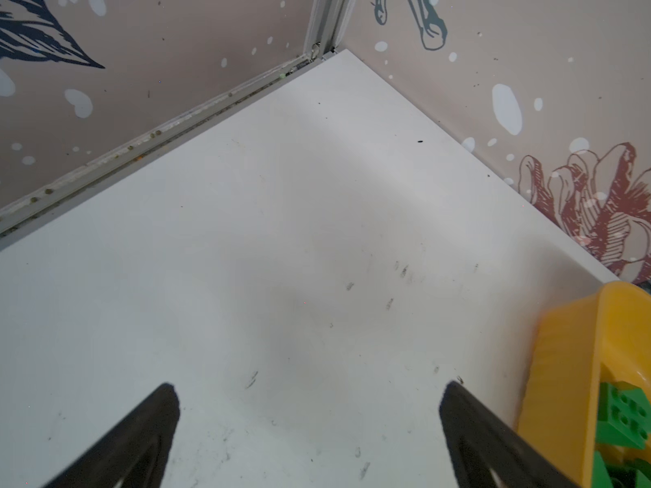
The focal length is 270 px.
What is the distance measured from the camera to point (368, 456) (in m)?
0.20

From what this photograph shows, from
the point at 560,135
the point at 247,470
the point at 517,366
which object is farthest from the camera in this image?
the point at 560,135

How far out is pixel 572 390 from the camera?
0.22m

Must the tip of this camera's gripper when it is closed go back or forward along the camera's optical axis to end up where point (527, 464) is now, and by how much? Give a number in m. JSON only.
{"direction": "back", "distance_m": 0.030}

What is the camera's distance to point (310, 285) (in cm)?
24.0

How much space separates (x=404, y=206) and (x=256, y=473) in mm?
258

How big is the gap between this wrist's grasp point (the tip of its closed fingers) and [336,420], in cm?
13.3

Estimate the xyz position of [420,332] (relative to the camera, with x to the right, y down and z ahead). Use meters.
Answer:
(0.085, 0.074, 0.255)

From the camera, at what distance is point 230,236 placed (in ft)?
0.77

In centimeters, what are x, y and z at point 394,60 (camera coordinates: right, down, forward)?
(9.9, -25.2, 40.4)

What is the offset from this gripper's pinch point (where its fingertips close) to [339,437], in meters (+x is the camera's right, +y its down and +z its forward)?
(0.016, 0.082, 0.107)

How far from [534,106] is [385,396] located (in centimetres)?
36.4

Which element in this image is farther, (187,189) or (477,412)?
(187,189)

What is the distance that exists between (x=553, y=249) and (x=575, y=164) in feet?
0.34

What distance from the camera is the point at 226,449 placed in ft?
0.58

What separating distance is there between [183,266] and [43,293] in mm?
89

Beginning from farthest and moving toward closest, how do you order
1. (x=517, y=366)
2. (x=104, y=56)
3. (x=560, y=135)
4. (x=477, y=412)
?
(x=560, y=135)
(x=517, y=366)
(x=104, y=56)
(x=477, y=412)

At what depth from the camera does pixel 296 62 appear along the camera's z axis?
0.42 metres

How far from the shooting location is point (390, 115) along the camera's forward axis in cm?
36.4

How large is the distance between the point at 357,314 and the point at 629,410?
0.23 meters

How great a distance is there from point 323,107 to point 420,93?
0.17 metres

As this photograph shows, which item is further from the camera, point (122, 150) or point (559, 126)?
point (559, 126)

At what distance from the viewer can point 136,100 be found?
26.2 cm

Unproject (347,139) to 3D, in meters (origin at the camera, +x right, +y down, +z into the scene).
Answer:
(0.025, -0.116, 0.324)

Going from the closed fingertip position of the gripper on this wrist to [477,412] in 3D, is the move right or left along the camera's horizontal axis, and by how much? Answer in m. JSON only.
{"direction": "right", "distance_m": 0.049}

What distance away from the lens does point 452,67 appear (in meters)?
0.37
